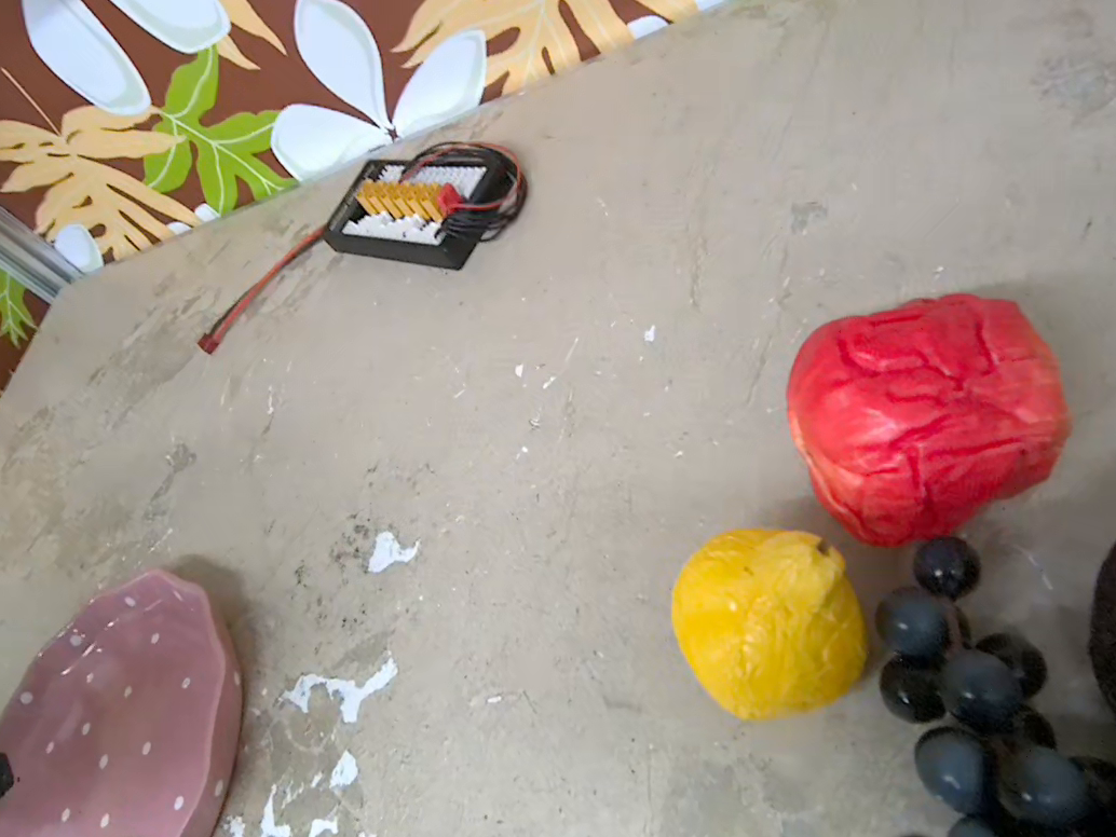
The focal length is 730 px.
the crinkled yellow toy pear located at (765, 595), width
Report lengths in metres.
I'd estimate 0.052 m.
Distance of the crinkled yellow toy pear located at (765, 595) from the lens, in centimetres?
Somewhere near 21.2 cm.
